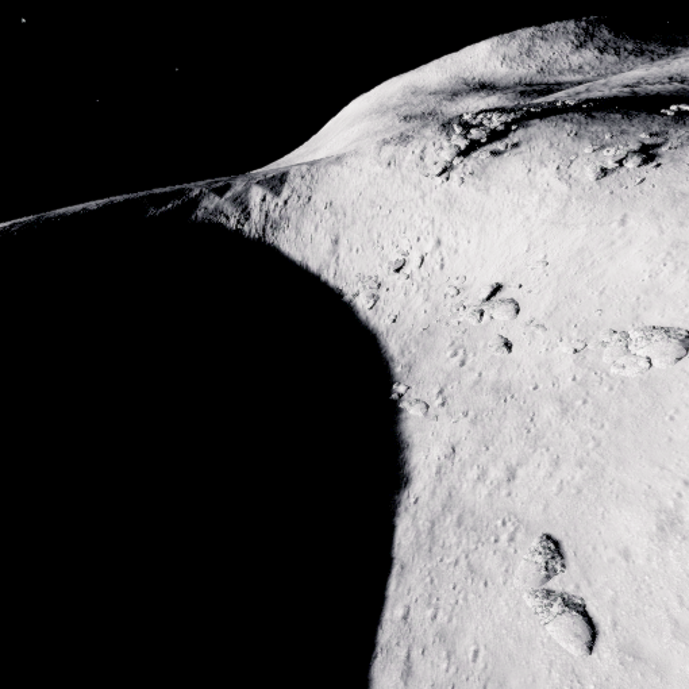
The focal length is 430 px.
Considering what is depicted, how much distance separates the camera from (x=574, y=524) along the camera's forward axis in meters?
12.5

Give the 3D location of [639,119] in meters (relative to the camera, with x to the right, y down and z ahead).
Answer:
(22.96, -17.53, 33.36)

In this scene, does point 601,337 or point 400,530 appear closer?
point 400,530

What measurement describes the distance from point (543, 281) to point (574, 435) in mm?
12099

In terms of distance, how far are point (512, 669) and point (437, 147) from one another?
39.8 meters

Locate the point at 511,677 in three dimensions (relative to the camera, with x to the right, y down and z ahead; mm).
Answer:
(3684, 7311, 9629)

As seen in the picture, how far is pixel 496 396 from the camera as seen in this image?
65.3ft

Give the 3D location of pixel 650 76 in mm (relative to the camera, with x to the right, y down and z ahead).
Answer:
(46839, -41101, 65568)

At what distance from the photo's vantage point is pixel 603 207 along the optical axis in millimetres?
26630

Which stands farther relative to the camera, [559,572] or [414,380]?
[414,380]

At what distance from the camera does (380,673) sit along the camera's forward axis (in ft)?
35.9

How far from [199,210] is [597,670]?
48990 millimetres

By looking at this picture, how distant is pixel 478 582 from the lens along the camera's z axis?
12.2 m

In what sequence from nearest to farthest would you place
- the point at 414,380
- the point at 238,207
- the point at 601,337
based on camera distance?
1. the point at 601,337
2. the point at 414,380
3. the point at 238,207

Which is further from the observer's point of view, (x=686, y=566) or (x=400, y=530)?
(x=400, y=530)

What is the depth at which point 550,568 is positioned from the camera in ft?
38.0

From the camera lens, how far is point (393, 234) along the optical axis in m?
36.3

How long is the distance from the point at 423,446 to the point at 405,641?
8.77m

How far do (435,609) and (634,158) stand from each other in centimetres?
3023

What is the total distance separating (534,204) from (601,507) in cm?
2370

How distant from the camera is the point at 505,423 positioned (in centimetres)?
1816

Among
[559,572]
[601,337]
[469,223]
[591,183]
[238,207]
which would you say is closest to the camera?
[559,572]

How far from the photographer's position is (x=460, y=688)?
32.4 feet
